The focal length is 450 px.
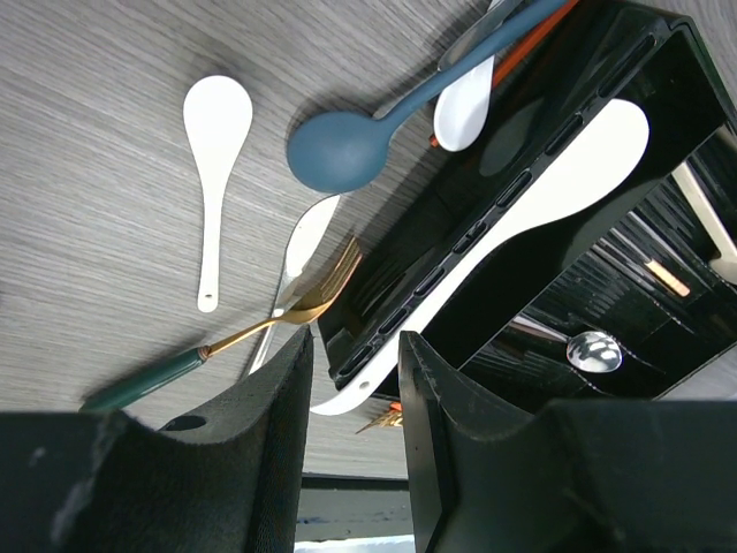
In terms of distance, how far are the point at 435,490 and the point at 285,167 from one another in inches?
6.40

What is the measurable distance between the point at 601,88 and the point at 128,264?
214 millimetres

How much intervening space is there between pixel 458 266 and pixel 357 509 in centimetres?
37.1

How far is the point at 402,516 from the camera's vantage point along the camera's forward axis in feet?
1.784

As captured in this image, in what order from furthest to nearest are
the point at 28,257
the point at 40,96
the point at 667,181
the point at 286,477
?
the point at 667,181 → the point at 28,257 → the point at 40,96 → the point at 286,477

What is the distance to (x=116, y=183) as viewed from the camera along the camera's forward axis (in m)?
0.185

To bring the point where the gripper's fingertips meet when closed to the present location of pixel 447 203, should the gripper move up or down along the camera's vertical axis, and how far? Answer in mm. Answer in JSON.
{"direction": "up", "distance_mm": 54}

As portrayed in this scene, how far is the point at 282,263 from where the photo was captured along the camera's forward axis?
23.9 cm

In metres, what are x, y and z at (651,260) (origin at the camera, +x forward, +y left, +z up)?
(0.326, -0.205, 0.013)

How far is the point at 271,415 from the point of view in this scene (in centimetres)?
7.7

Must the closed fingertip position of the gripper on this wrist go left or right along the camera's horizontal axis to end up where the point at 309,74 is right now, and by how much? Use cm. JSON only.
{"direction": "left", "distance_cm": 2.1}

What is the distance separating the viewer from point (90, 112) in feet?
0.543

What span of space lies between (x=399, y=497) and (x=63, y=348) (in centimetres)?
39.1

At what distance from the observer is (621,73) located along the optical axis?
6.38 inches

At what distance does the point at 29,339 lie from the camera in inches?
8.74

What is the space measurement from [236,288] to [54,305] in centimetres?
8.5

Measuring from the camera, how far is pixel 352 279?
251 millimetres

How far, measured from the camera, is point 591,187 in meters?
0.218

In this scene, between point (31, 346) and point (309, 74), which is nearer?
point (309, 74)

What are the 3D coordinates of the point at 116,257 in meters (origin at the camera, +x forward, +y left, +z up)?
(0.208, 0.117, 0.010)

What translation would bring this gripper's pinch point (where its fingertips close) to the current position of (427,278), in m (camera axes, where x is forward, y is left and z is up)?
(0.056, -0.030, 0.019)

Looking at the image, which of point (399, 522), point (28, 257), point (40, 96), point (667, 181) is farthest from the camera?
point (399, 522)

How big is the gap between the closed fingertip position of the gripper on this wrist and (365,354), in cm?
7.9

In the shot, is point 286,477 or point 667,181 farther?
point 667,181

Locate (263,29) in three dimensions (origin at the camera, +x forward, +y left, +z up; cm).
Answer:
(16.5, 3.9, 9.2)

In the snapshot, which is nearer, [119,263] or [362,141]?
[362,141]

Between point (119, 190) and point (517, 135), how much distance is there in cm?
16.9
